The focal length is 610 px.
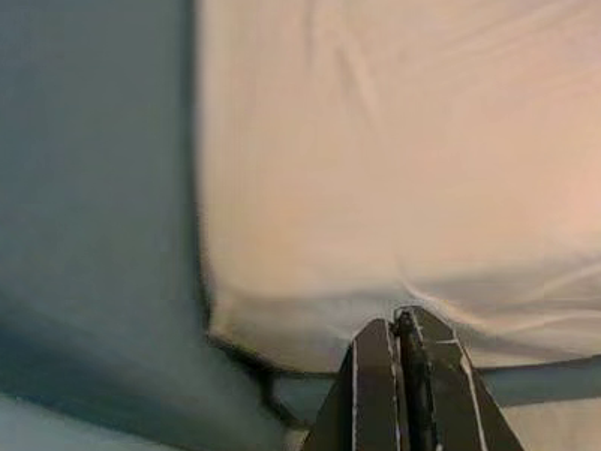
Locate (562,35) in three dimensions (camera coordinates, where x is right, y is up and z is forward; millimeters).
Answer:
(225, 163, 518)

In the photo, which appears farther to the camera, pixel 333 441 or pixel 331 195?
pixel 331 195

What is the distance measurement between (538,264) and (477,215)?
6.1 centimetres

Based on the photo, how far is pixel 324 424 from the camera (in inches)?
3.08

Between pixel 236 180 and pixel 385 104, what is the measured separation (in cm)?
14.8

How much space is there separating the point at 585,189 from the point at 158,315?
1.119 feet

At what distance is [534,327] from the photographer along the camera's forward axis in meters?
0.450

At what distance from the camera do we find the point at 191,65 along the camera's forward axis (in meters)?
0.643

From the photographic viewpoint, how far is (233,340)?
50.3 cm

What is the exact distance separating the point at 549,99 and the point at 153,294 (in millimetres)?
354

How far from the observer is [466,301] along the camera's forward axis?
445 mm

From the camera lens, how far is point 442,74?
54.5 centimetres

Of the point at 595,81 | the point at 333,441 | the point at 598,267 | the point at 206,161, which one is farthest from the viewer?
the point at 206,161

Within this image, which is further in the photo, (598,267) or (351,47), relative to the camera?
(351,47)

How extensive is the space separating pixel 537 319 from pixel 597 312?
4.7cm

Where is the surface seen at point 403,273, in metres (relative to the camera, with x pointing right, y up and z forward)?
(0.079, -0.036, 0.459)

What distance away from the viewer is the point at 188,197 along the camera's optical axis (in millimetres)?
586

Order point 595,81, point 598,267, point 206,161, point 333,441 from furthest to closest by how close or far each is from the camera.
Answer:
1. point 206,161
2. point 595,81
3. point 598,267
4. point 333,441

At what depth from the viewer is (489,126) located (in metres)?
0.502

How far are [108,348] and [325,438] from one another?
0.357m

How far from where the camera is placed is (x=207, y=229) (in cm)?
52.3

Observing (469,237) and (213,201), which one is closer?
(469,237)

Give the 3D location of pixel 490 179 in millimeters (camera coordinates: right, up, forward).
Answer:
(151, 37, 478)
